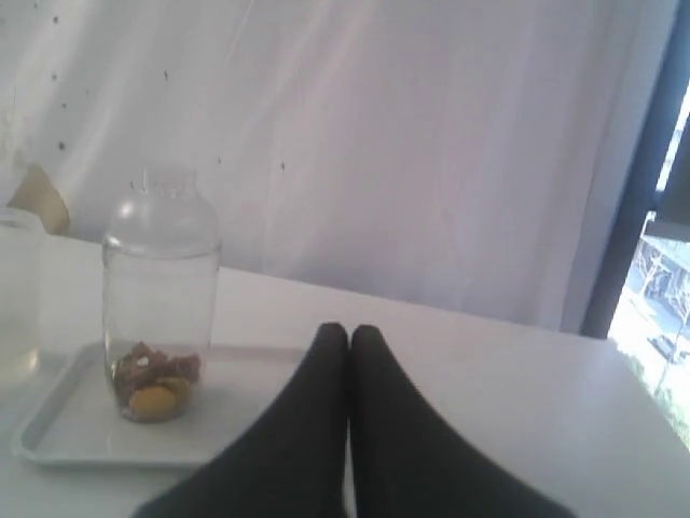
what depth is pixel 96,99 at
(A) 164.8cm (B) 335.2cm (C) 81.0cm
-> C
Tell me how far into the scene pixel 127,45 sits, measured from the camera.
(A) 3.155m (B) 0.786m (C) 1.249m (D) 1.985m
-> B
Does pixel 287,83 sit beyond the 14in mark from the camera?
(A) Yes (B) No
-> A
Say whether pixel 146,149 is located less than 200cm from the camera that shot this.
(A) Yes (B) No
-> A
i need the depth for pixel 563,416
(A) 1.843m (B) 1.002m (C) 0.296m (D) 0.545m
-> D
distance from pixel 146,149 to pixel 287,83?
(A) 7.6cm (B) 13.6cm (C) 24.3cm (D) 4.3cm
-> C
